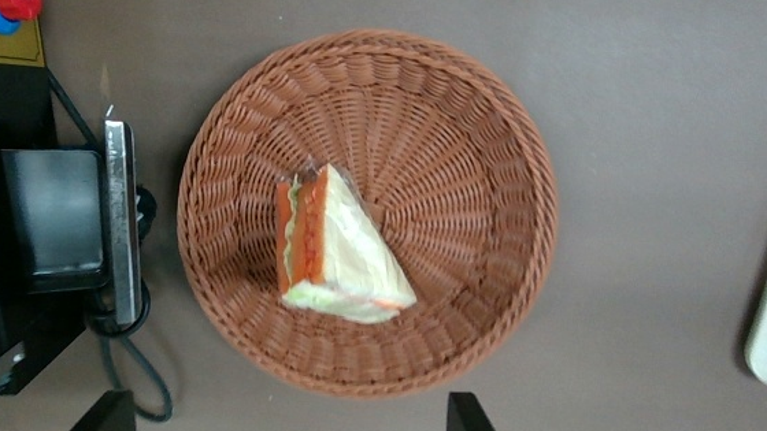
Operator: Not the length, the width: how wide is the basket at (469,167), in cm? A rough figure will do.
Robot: around 29 centimeters
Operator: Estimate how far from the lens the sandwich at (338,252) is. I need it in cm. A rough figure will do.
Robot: around 36 centimeters
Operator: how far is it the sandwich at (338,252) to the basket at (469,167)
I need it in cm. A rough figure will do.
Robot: around 15 centimeters
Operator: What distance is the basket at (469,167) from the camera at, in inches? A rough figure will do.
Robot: around 17 inches
